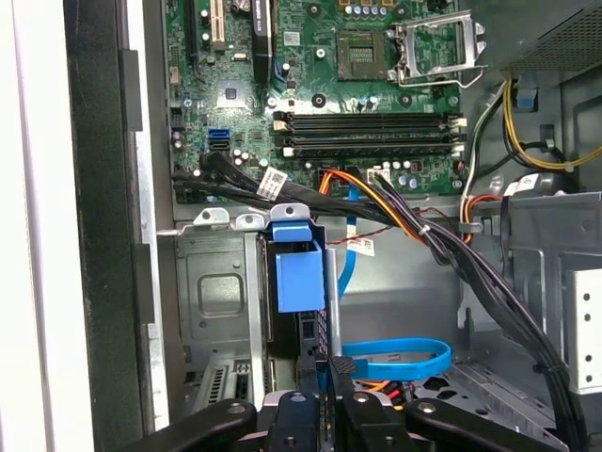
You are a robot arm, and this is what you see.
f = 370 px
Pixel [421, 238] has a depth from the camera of 26.4 centimeters.
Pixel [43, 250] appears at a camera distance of 13.8 centimeters.
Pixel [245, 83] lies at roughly 30.2 centimeters from the camera.
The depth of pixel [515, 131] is 34.2 centimeters.
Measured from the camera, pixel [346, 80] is 31.1 centimeters away.
